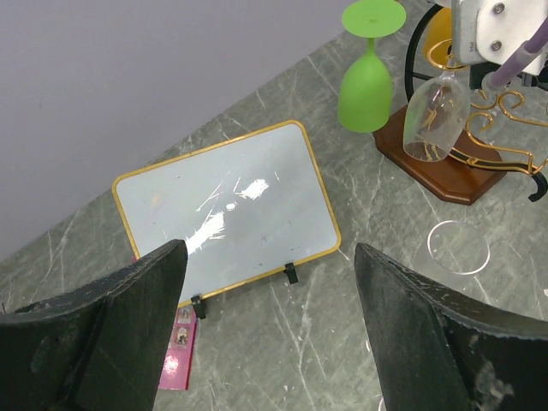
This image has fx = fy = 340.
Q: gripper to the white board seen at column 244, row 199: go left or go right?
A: left
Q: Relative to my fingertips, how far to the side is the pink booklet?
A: 14 cm left
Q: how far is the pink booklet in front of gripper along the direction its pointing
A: approximately 5 cm
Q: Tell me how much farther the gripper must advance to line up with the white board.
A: approximately 25 cm
